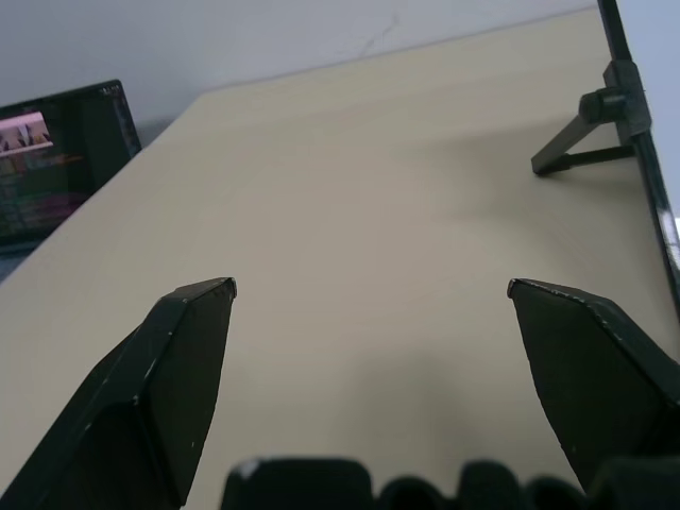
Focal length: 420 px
Please give distance of the spot at pixel column 536, row 187 from the spot at pixel column 591, row 360. Answer in cm. Leave out the unit.
Answer:
20.5
What is the direct line distance between the spot at pixel column 113, row 375 and the spot at pixel column 596, row 112? Answer in cm. Leave out the unit.
Answer:
21.2
Between the spot at pixel column 113, row 375 and the spot at pixel column 596, row 112, which is nearer the lens?
Answer:
spot at pixel column 113, row 375
What is the distance between the camera and the spot at pixel column 210, row 393? Answer in cm. Leave out the unit.
Answer:
8.5
distance the spot at pixel column 622, row 370 and the spot at pixel column 589, row 357
Answer in cm. Leave out the unit.
Answer:
0.7
Quick one: depth of the spot at pixel column 536, row 187? Answer in cm. Leave out the unit.
Answer:
25.3
